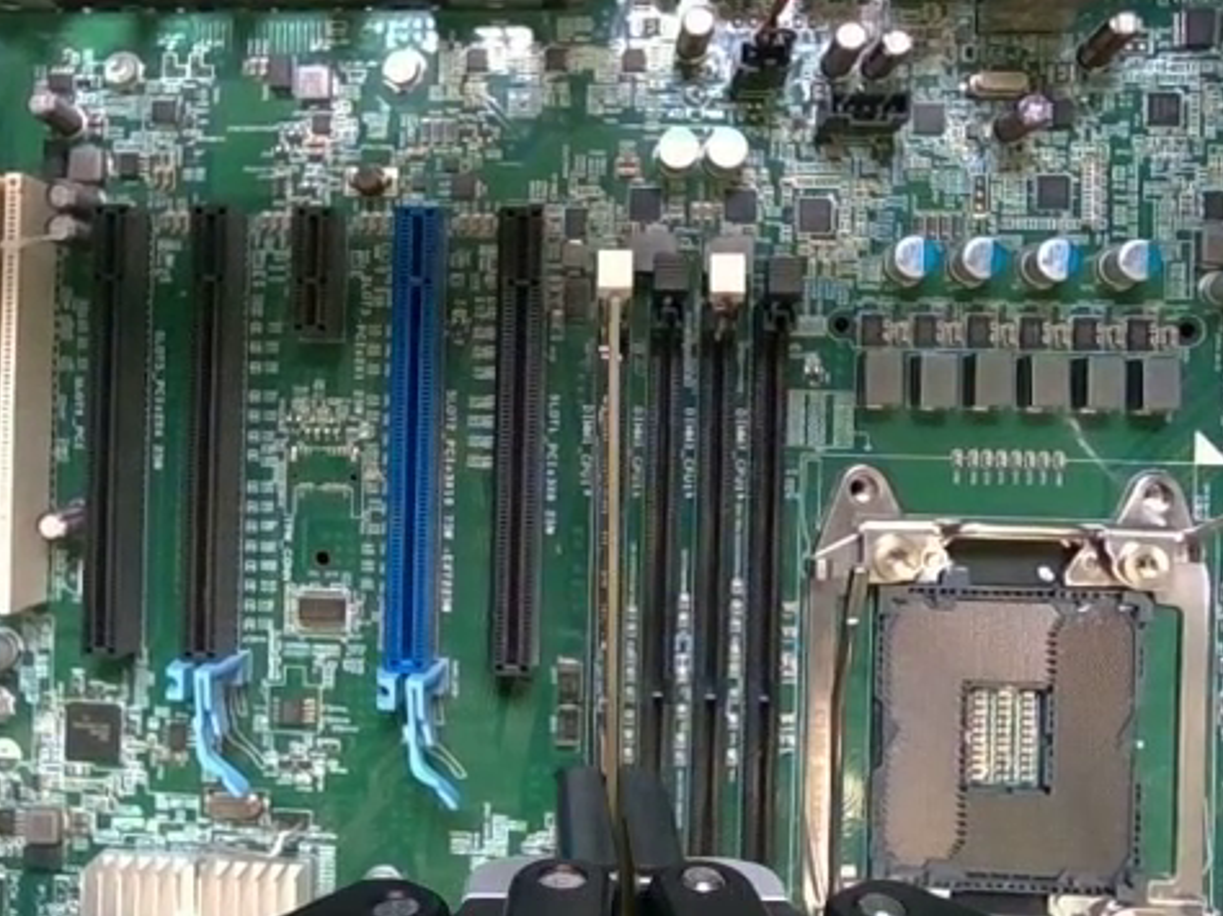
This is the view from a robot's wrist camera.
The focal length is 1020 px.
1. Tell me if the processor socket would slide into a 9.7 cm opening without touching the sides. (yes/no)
yes
